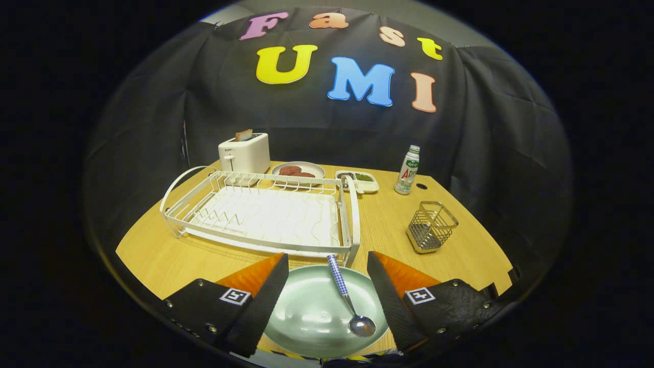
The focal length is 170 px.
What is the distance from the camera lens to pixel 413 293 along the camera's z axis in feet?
0.217

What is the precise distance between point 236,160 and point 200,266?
1.167 feet

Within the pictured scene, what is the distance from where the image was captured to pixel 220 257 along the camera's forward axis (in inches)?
10.14

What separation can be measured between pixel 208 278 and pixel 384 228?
0.426m

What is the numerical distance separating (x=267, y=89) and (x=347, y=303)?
37.52 inches

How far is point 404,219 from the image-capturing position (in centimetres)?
45.1

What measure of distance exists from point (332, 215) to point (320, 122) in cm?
58.2

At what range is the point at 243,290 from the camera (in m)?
0.073

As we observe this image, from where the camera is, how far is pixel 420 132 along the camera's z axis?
0.818 meters

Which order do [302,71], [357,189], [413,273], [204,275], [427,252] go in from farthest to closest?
[302,71] > [357,189] > [427,252] > [204,275] > [413,273]

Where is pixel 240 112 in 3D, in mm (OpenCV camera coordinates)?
(-466, -460, 675)

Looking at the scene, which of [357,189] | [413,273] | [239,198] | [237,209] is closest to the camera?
[413,273]

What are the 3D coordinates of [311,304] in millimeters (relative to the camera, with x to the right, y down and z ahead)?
(-30, 200, 197)

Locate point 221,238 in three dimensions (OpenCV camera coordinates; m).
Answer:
(-0.239, 0.120, 0.293)

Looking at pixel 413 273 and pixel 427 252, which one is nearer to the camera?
pixel 413 273

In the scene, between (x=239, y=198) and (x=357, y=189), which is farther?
(x=357, y=189)

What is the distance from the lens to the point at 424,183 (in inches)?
28.39

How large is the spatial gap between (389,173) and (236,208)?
679 mm

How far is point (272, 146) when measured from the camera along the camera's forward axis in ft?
2.609

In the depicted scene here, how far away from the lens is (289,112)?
2.365ft

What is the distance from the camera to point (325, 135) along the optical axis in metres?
0.803

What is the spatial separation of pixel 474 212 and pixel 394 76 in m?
1.019

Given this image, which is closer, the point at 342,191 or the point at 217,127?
the point at 342,191
